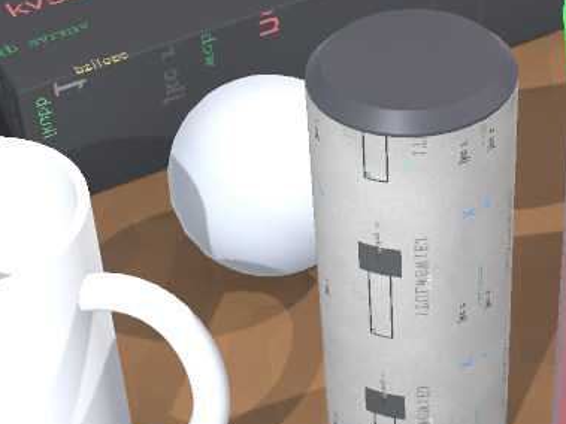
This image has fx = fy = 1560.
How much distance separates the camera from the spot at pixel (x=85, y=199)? I'd estimate 405 mm.
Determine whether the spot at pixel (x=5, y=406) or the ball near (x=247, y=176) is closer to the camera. The spot at pixel (x=5, y=406) sits closer.
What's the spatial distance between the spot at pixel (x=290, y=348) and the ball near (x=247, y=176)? Straight line: 59 mm.
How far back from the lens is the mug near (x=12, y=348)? It's roughly 393 mm from the lens.
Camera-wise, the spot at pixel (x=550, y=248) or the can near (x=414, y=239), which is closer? The can near (x=414, y=239), I think.
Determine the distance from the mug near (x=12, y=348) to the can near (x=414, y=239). Looks like 105 mm.
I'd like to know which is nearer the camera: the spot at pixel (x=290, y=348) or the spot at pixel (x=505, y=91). The spot at pixel (x=505, y=91) is nearer the lens.
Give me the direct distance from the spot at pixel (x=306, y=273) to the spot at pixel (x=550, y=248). Straight line: 83 mm.
